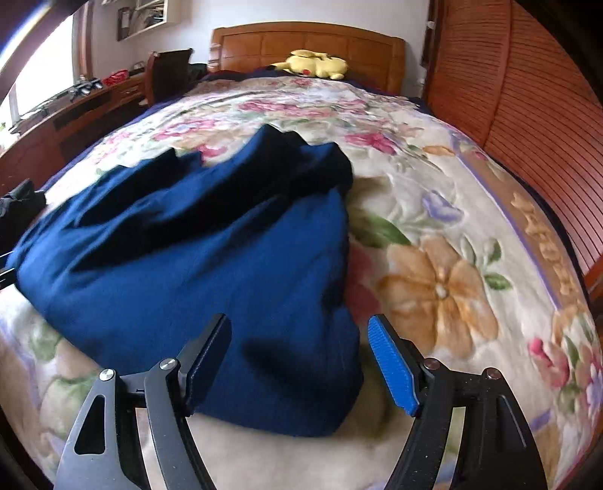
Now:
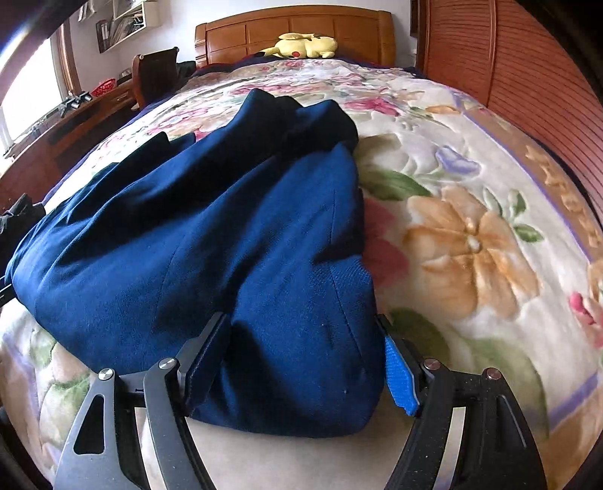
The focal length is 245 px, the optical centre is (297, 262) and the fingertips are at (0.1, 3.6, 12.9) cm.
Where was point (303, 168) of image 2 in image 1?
[301, 210]
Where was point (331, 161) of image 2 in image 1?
[326, 206]
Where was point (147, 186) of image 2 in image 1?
[160, 209]
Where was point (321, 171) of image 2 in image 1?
[316, 215]
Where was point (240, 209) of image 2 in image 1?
[245, 243]
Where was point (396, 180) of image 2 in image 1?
[381, 228]
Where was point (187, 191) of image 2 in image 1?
[196, 219]
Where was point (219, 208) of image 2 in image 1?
[225, 242]
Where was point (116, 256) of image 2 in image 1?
[129, 271]
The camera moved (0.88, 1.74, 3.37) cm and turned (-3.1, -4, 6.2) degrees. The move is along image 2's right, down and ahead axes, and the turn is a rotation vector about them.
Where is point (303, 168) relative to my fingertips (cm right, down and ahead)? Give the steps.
Match in image 1: (301, 210)
Lens distortion: too large to triangulate
Estimated depth ≈ 19.8 cm
Right of the camera ≈ 0.6 cm
Down from the camera ≈ -8.1 cm
Offset = (right, down, depth) − fingertips = (0.6, -8.1, 19.8) − (0.1, 3.6, 12.9) = (0.5, -11.7, 6.9) cm
Is that point where the fingertips would close? no
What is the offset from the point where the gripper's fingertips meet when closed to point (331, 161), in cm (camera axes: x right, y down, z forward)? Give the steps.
Match in image 1: (326, 206)
Lens distortion: too large to triangulate
Estimated depth ≈ 20.0 cm
Right of the camera ≈ 3.0 cm
Down from the camera ≈ -8.8 cm
Offset = (right, down, depth) − fingertips = (3.0, -8.8, 20.0) − (0.1, 3.6, 12.9) = (2.9, -12.4, 7.1) cm
Is that point where the fingertips would close? no
